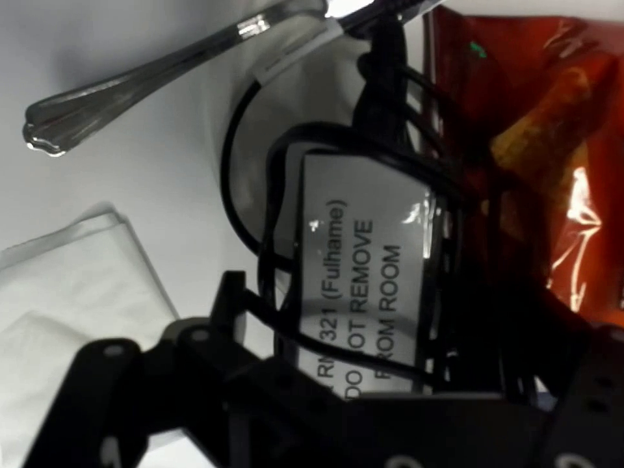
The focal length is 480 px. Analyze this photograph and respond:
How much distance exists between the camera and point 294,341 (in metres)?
0.165

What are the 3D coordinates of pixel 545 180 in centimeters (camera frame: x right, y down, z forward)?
(7.6, -1.8, 16.2)

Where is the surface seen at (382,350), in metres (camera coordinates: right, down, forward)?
(0.024, 0.040, 0.165)

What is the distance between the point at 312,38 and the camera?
0.193 m

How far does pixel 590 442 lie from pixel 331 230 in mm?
97

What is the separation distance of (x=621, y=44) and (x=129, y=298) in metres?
0.210

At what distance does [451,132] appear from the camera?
0.188 metres

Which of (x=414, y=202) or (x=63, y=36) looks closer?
(x=414, y=202)

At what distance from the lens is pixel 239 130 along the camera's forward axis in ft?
0.659

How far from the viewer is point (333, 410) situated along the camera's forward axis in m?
0.083

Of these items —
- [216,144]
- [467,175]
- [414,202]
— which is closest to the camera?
[414,202]

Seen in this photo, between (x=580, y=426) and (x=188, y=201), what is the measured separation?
16.8cm

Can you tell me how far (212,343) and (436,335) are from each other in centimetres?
8.5

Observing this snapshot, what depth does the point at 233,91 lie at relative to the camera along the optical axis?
197mm

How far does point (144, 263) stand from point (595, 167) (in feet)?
0.583

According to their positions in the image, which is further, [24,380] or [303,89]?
[24,380]

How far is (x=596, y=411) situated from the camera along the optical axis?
86 millimetres

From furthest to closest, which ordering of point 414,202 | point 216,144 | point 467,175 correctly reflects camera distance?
point 216,144 > point 467,175 > point 414,202

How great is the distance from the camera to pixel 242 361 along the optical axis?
9.9 centimetres

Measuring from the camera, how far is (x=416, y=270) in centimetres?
16.0

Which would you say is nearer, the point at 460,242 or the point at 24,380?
the point at 460,242

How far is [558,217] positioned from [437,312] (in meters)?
0.048

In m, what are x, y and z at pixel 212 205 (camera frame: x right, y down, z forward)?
(-0.044, -0.013, 0.209)
